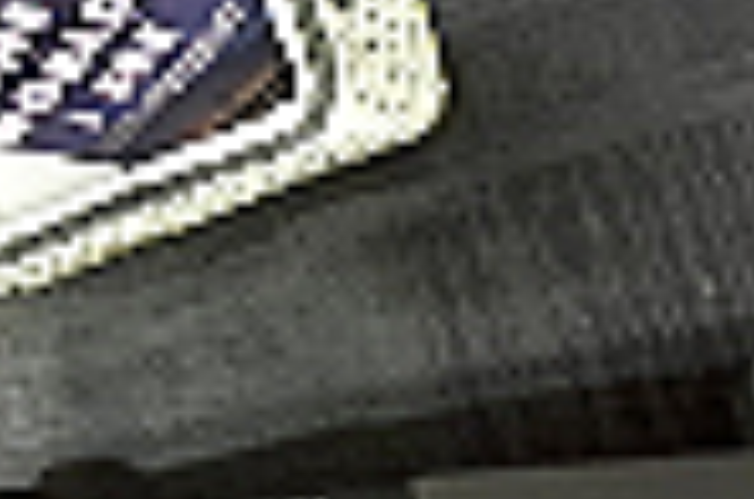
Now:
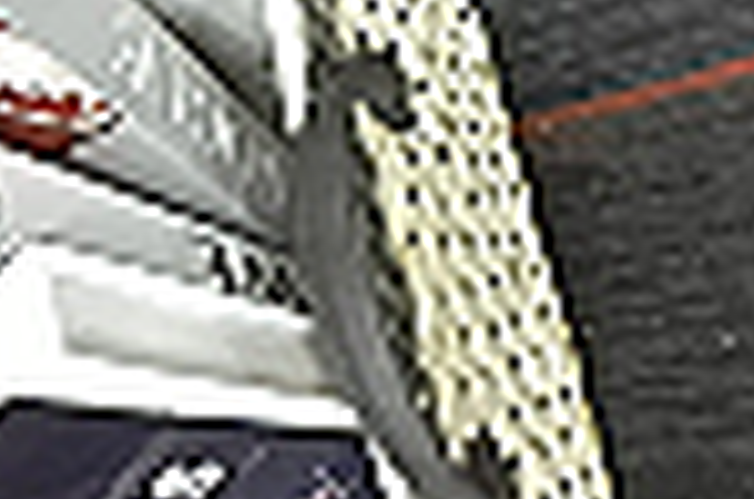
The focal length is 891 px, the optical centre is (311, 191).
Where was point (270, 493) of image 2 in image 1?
[190, 4]
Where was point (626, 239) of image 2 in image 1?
out of view
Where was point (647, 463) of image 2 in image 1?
[461, 29]
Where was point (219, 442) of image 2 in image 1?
out of view
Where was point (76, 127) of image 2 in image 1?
out of view
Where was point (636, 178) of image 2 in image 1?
out of view
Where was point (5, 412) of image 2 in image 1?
out of view
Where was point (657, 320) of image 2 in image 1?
out of view
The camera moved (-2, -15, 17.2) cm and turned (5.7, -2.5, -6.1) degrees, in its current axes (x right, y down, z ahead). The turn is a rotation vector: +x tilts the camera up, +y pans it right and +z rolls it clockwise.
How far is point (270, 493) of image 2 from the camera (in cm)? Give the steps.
Same point in image 1: (190, 4)
Lens distortion: small
Without the rotation = (190, 4) rotated by (-5.7, 2.5, 6.1) degrees = (246, 86)
Parallax in y = 86 - 493 = -407 px
Pixels from centre = 86 - 191 = -105 px
Depth = (focal length * move down - pixels from centre * move ahead) / parallax = (891 * (-15) - (-105) * 17.2) / (-407) = (-13365 - (-1806)) / (-407) = -11559 / (-407) = 28.4 cm
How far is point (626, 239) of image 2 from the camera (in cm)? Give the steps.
Same point in image 1: out of view, so can't triangulate
Depth: about 38.5 cm
